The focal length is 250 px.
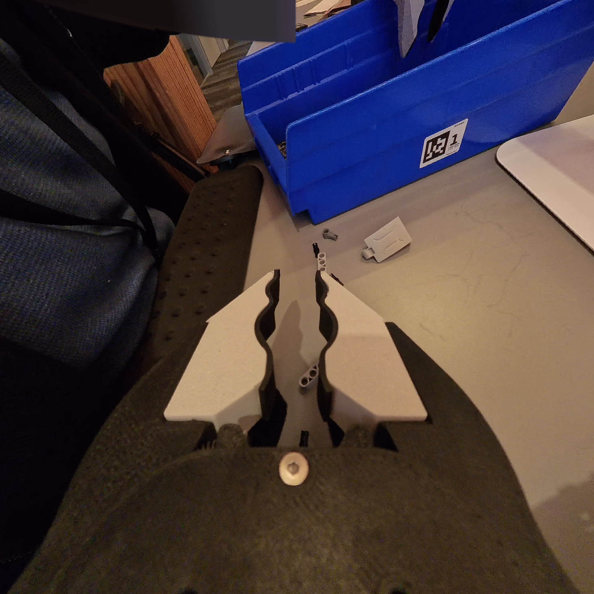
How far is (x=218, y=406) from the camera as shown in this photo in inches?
2.54

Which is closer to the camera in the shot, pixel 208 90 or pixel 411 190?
pixel 411 190

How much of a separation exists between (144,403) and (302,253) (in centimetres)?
20.0

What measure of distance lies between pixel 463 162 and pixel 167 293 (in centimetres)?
32.3

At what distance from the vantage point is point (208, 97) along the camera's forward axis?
9.856 feet

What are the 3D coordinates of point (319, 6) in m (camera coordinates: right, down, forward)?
(0.056, -0.722, 0.620)

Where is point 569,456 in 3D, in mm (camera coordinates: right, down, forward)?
(137, 80, 126)

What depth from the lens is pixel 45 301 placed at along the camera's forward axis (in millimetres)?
150

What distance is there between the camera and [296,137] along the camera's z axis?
0.18 metres

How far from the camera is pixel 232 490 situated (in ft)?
0.15

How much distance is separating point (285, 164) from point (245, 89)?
0.496ft

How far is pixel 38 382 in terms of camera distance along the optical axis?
0.465 feet

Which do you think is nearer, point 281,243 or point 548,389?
point 548,389

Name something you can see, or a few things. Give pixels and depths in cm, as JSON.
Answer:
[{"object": "small grey beam", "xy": [309, 376], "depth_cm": 17.3}, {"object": "grey table", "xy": [450, 321], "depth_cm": 17.6}, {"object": "blue bin", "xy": [369, 154], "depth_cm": 21.2}, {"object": "white board", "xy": [553, 179], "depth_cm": 21.2}, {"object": "grey panel", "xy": [387, 243], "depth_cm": 21.1}, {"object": "pale beam", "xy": [321, 260], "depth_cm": 22.7}]

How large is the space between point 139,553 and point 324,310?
81 mm

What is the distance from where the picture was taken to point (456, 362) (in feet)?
0.53

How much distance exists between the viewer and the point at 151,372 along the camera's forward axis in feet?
0.24

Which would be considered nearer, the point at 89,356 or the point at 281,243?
the point at 89,356
